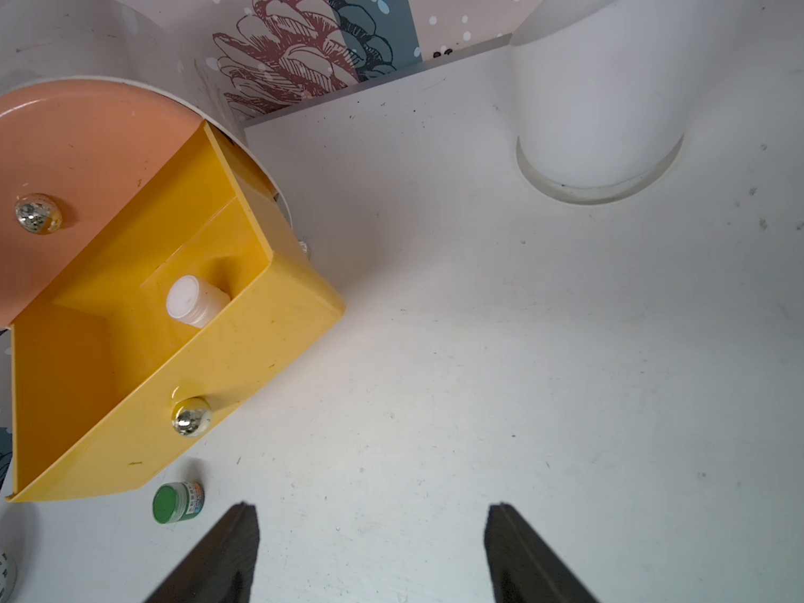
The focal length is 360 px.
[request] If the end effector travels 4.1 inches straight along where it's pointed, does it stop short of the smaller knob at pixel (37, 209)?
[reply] Yes.
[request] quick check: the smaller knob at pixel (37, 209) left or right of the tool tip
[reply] Left.
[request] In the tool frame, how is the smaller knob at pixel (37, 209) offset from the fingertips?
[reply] Left by 8.0 inches, up by 1.7 inches, forward by 6.2 inches.
